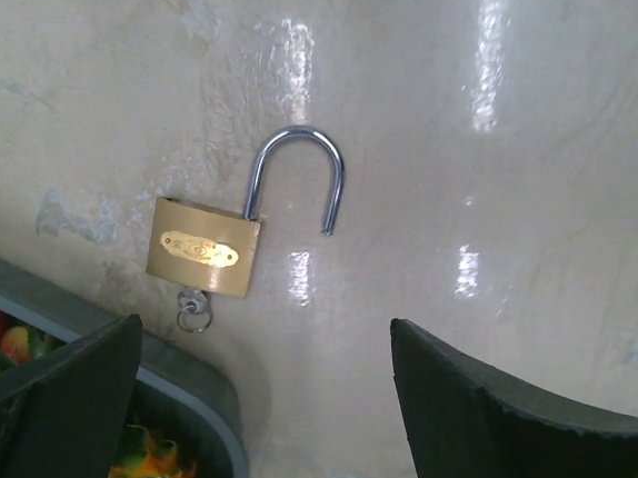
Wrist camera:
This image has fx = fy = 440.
[request] how far forward must the claw go to be level with the shackle at (x=298, y=131)
1. 48.1 cm
2. 14.3 cm
3. 88.2 cm
4. 26.3 cm
[reply] 2.
[request] How far is the padlock at (x=201, y=246) from me, looking through this camera?
1. 26.4 cm
2. 39.3 cm
[reply] 1.
[request] Need the left-right offset of the padlock at (x=201, y=246) wrt the fingertips.
1. right by 4.4 cm
2. left by 4.4 cm
[reply] 2.
[request] Side of the shackle at (x=298, y=131) with respect to the end effector: left or right?
1. right
2. left
[reply] 1.
